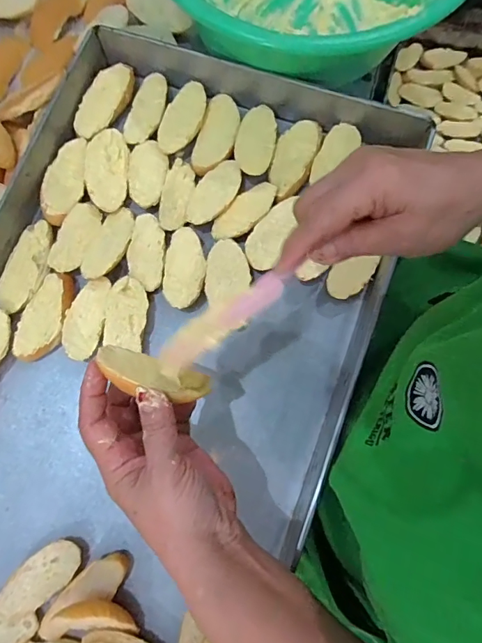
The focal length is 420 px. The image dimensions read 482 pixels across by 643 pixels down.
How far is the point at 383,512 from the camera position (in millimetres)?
230

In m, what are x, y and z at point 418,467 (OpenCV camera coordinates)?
(0.093, 0.076, 0.228)

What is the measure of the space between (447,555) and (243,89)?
42.8 centimetres

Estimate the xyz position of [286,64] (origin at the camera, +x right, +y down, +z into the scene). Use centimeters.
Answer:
(4.2, -24.0, 39.0)

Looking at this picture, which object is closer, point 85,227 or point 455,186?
point 455,186

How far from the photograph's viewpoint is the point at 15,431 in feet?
1.273

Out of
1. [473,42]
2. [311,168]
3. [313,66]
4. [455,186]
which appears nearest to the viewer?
[455,186]

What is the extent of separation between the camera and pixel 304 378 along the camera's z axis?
0.402 metres

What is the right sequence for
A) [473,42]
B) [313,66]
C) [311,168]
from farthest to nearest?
[473,42] → [311,168] → [313,66]

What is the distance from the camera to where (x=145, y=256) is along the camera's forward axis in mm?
405

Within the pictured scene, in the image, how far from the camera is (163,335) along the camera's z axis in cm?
41.1

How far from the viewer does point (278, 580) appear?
267 millimetres

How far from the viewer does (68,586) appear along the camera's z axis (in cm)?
34.0

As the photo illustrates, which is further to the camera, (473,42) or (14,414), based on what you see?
(473,42)

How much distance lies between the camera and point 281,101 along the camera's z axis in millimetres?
428

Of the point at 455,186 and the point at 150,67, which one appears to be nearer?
the point at 455,186

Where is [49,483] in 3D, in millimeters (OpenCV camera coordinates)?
(-180, 152, 382)

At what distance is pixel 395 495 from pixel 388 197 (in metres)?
0.160

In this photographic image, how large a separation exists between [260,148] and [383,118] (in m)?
0.119

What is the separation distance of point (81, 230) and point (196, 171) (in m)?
0.133

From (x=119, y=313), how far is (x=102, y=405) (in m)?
0.142

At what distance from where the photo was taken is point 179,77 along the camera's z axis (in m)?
0.446
